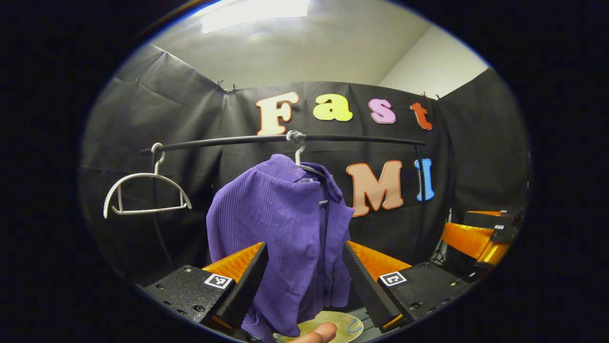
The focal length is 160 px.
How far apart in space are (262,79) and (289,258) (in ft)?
7.827

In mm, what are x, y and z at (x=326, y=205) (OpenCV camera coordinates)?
(52, 85, 352)

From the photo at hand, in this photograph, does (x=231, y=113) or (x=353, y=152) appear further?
(x=231, y=113)

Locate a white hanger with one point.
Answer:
(298, 156)

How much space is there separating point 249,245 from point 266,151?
24.53 inches

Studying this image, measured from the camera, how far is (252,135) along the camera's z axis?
75.6 centimetres

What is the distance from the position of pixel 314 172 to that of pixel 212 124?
2.313 feet

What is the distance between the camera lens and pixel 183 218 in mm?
448

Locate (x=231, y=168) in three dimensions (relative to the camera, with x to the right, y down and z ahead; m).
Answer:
(-0.365, -0.028, 0.705)

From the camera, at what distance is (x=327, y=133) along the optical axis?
0.737m

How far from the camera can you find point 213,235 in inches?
5.77

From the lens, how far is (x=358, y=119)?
754mm

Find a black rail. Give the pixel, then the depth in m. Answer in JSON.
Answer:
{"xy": [228, 141], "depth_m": 0.287}

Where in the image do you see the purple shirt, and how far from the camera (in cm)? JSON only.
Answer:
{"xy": [285, 228], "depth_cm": 19.8}

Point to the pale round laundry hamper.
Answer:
(347, 326)

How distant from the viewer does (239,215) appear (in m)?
0.179

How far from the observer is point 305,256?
0.196 m

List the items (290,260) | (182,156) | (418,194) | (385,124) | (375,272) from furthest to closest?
(385,124) > (418,194) > (182,156) > (290,260) > (375,272)

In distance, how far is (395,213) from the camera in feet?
2.134

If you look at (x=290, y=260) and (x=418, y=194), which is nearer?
(x=290, y=260)

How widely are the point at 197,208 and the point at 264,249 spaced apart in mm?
624
